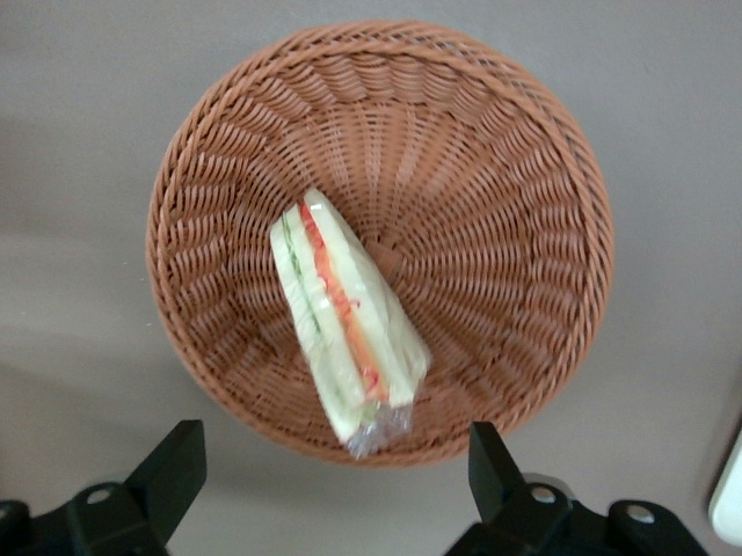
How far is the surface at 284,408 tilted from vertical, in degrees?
approx. 32 degrees
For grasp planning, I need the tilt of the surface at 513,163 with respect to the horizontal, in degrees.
approx. 62 degrees
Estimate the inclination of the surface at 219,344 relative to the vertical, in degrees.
approx. 30 degrees
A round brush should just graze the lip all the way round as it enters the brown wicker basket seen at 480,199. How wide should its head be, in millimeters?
approx. 273 mm
